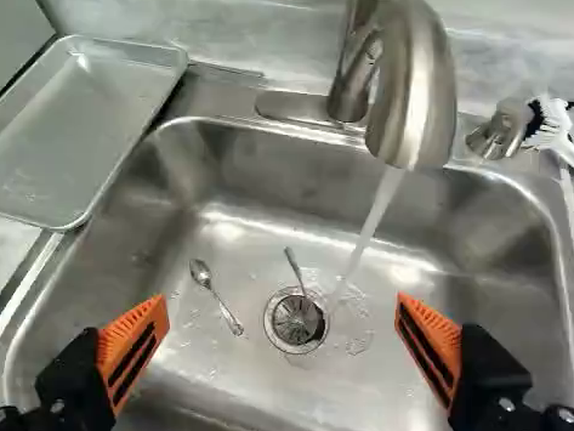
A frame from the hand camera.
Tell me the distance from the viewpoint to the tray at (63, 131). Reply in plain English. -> From the lens, the tray at (63, 131) is about 410 mm away.
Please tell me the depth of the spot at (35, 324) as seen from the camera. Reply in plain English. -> The distance between the lens and the spot at (35, 324) is 292 mm.
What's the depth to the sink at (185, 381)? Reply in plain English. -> Measured from the camera, the sink at (185, 381) is 441 mm away.
